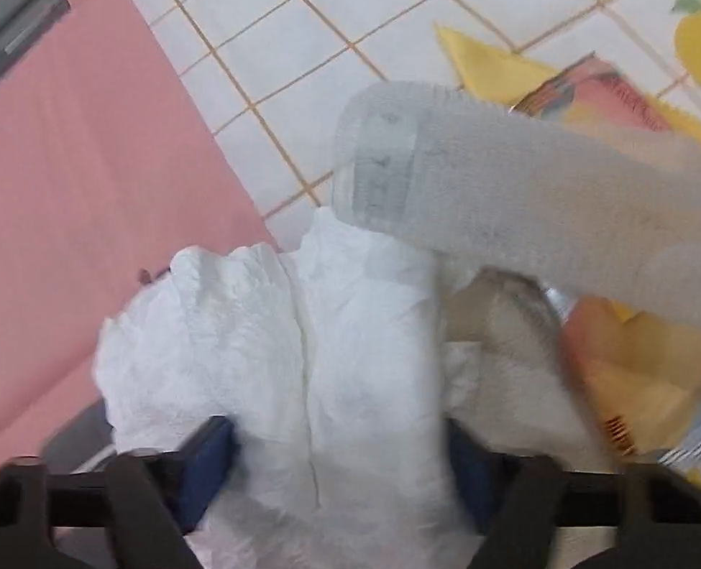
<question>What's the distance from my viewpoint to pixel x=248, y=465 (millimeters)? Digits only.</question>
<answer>124</answer>
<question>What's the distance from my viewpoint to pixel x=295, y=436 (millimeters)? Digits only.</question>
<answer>124</answer>
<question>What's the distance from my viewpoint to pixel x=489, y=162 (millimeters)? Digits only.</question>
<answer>116</answer>
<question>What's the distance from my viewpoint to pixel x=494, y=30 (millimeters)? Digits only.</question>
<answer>191</answer>
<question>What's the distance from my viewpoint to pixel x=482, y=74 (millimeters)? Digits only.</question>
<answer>182</answer>
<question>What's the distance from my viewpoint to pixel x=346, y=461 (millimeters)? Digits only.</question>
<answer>120</answer>
